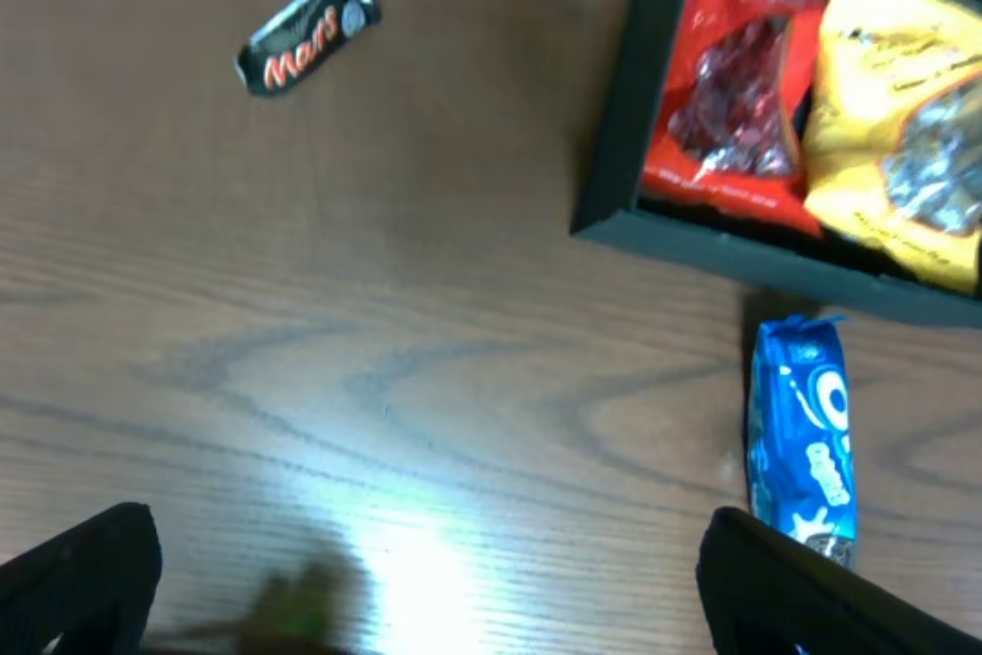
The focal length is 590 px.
between the blue Oreo pack and the yellow sweet packet at column 902, row 139, the one closer to the fingertips is the blue Oreo pack.
Carrying the red snack packet at column 724, row 157 to the yellow sweet packet at column 902, row 139 means a horizontal move to the right in the frame.
the on-screen vertical direction for getting the blue Oreo pack to the red snack packet at column 724, row 157 is up
